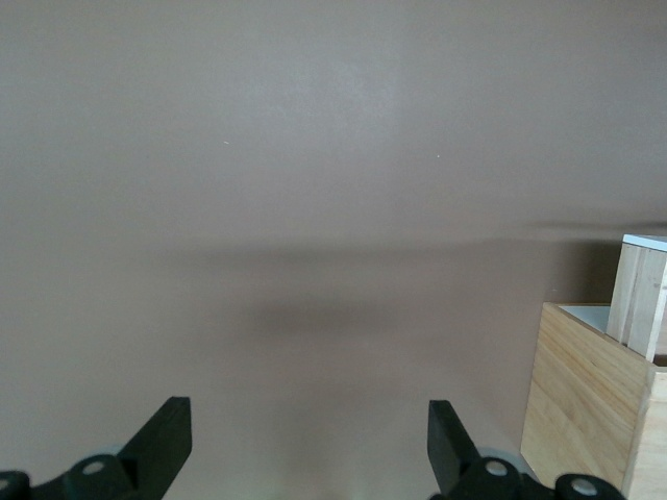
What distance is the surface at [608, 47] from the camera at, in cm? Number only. 51.2
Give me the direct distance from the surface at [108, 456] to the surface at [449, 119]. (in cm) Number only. 51.8
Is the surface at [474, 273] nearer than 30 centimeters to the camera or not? No.
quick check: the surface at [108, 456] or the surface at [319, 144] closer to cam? surface at [108, 456]
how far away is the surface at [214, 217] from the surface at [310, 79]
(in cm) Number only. 21.7
